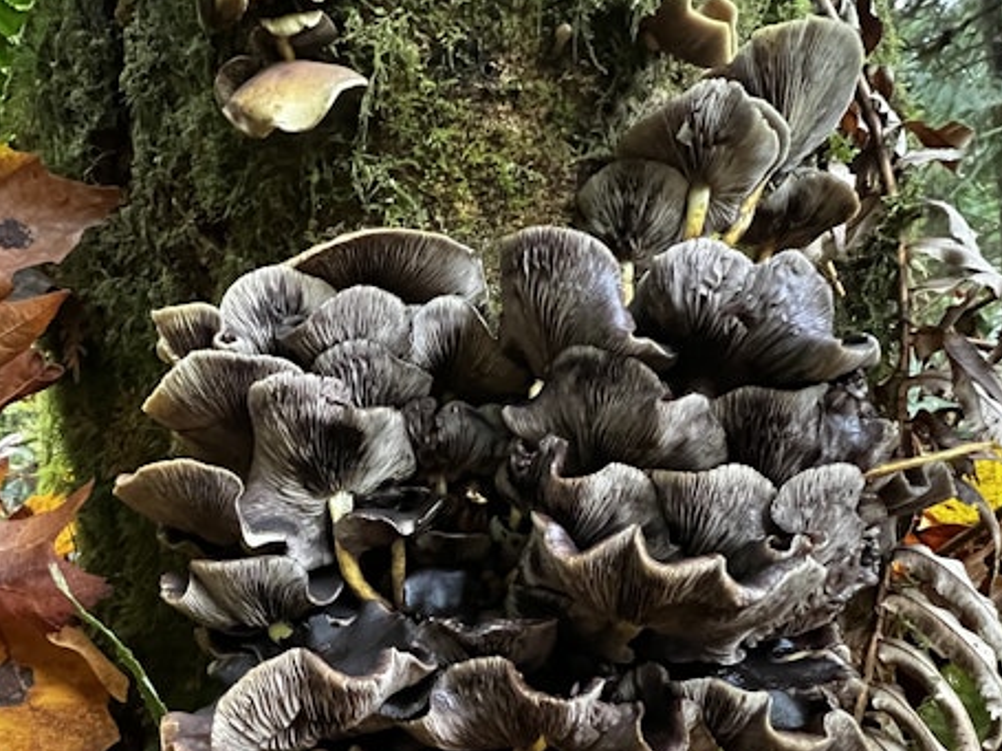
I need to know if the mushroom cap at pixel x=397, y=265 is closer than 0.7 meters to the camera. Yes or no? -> Yes.
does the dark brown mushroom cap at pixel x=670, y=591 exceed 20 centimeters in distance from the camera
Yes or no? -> Yes.
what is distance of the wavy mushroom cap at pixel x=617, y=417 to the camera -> 30.4 centimeters.
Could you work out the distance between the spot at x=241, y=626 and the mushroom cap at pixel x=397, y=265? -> 10.2 centimeters.
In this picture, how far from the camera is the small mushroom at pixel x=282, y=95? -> 34.8 centimeters.
